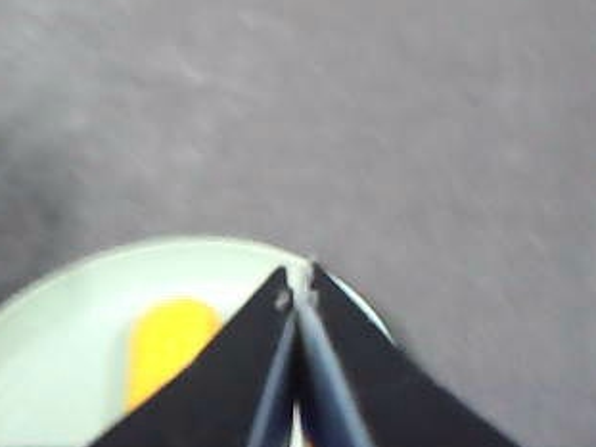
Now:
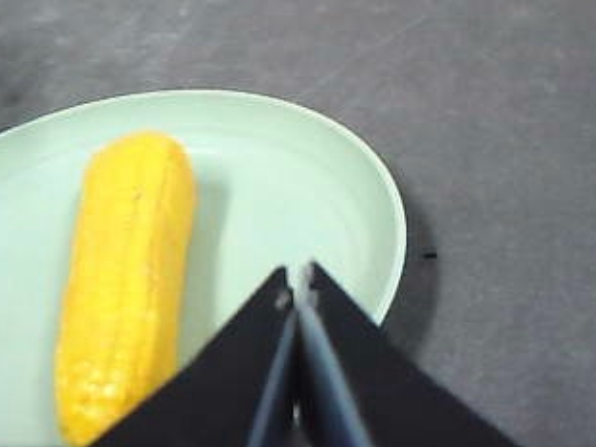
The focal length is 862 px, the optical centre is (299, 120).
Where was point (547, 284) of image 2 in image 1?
out of view
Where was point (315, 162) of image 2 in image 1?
hidden
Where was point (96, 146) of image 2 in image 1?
[134, 292]
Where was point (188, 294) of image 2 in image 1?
out of view
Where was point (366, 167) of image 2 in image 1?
hidden
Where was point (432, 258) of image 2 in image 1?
hidden
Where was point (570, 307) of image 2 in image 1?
out of view
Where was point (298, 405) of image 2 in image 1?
on the gripper
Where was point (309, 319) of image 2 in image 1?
on the gripper
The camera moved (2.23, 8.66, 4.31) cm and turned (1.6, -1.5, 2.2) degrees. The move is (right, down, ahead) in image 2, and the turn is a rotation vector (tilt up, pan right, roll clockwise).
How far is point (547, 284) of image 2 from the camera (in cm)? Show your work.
Same point in image 1: out of view, so can't triangulate
Estimated depth ≈ 29.5 cm
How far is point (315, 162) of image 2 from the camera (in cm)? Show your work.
Same point in image 1: hidden, so can't triangulate
Estimated depth ≈ 34.5 cm
